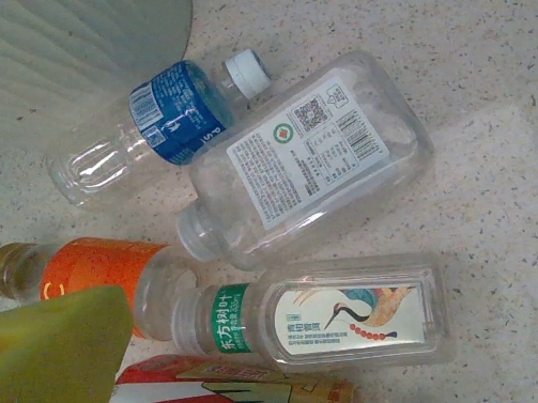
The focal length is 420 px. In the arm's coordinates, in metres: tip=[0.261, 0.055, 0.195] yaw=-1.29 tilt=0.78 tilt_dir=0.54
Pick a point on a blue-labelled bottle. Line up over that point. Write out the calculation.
Blue-labelled bottle: pixel (111, 156)
Where the gripper would land: (395, 287)
Offset right in the image ≈ -0.182 m
Offset up in the image ≈ 0.081 m
Image right, in the arm's axes = (cos(yaw), sin(yaw)) = (cos(-1.29), sin(-1.29)) = (0.277, -0.961)
Image up, in the arm's axes = (-sin(yaw), cos(yaw)) = (0.961, 0.277)
Move = offset right × image right + offset up × image up = -0.182 × (0.277, -0.961) + 0.081 × (0.961, 0.277) = (0.027, 0.197) m
Target = tip + move = (0.261, 0.055) + (0.027, 0.197) = (0.288, 0.252) m
Length of the move = √(0.027² + 0.197²) = 0.199 m
Lined up already (within 0.02 m)? 0.199 ≥ 0.02, so no
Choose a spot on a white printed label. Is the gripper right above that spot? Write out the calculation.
White printed label: pixel (309, 149)
Where the gripper would land: (395, 287)
Offset right in the image ≈ -0.047 m
Offset up in the image ≈ 0.078 m
Image right, in the arm's axes = (cos(yaw), sin(yaw)) = (cos(-1.29), sin(-1.29)) = (0.277, -0.961)
Image up, in the arm's axes = (-sin(yaw), cos(yaw)) = (0.961, 0.277)
Move = offset right × image right + offset up × image up = -0.047 × (0.277, -0.961) + 0.078 × (0.961, 0.277) = (0.062, 0.067) m
Target = tip + move = (0.261, 0.055) + (0.062, 0.067) = (0.323, 0.122) m
Length of the move = √(0.062² + 0.067²) = 0.091 m
Lined up (within 0.02 m)? 0.091 ≥ 0.02, so no
